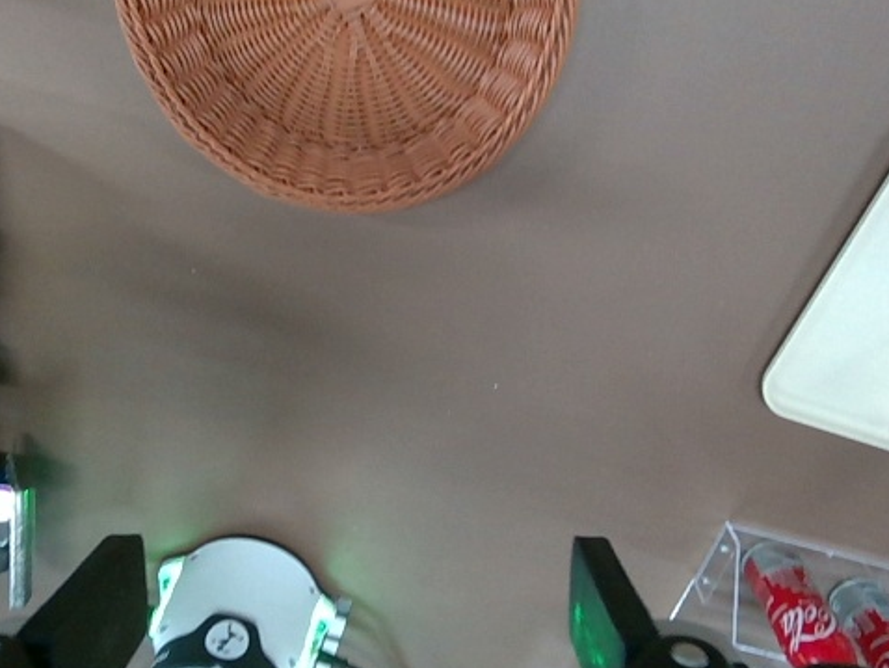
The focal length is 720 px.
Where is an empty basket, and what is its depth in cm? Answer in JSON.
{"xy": [348, 19], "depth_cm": 50.3}
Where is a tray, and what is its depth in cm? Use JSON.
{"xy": [886, 326], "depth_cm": 57.8}
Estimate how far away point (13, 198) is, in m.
0.590
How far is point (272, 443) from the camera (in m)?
0.679
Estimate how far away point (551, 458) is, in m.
0.662
